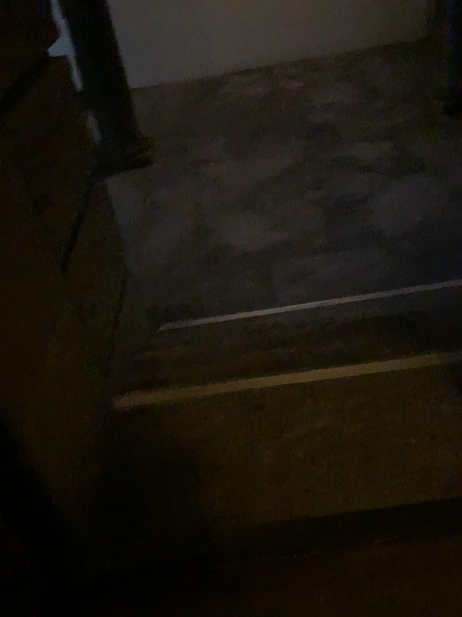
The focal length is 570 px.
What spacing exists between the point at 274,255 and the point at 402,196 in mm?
1247

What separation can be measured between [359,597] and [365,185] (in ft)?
12.8

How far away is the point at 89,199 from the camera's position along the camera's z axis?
2372mm

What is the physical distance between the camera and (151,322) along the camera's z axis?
3.41 m

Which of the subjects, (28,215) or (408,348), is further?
(408,348)

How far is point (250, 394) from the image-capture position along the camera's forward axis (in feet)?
6.37

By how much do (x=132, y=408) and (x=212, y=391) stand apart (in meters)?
0.28

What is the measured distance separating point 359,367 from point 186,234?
2.86 m

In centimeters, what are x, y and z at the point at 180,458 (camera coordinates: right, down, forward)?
(-15, 46, 176)

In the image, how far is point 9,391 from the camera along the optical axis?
49.8 inches

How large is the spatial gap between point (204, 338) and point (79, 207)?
100cm

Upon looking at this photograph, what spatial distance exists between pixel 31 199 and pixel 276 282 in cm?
238

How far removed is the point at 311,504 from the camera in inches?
61.4

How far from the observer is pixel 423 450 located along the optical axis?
1.64 m

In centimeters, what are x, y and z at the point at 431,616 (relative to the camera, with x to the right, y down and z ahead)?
(46, 71, 132)

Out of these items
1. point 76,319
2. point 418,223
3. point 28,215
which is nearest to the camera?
point 28,215

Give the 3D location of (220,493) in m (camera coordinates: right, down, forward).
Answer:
(-0.03, 0.53, 1.63)

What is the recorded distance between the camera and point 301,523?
1.50m

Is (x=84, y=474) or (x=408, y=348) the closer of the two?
(x=84, y=474)

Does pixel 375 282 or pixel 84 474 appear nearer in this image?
pixel 84 474

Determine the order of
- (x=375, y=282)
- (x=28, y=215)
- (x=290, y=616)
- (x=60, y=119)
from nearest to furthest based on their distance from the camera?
(x=290, y=616) < (x=28, y=215) < (x=60, y=119) < (x=375, y=282)

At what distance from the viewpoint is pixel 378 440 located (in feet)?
5.60

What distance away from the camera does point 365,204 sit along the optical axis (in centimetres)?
451
